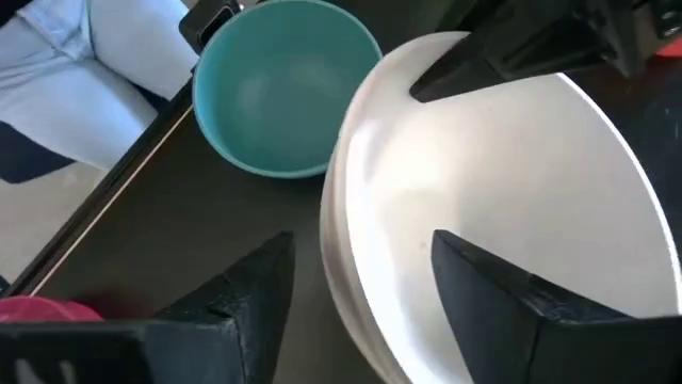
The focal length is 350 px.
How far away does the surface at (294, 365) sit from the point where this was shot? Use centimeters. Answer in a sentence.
The surface at (294, 365) has a depth from the camera of 28.4cm.
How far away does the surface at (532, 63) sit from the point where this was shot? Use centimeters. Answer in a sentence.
The surface at (532, 63) has a depth from the camera of 13.3cm.
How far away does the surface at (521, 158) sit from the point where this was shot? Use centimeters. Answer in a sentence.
The surface at (521, 158) has a depth from the camera of 18.4cm.
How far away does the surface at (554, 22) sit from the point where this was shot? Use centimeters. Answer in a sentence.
The surface at (554, 22) has a depth from the camera of 11.3cm.
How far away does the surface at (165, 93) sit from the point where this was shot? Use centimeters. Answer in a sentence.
The surface at (165, 93) has a depth from the camera of 68.7cm.
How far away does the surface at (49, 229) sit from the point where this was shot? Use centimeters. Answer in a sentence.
The surface at (49, 229) has a depth from the camera of 116.7cm.
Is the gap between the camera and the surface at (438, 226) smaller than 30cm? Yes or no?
Yes
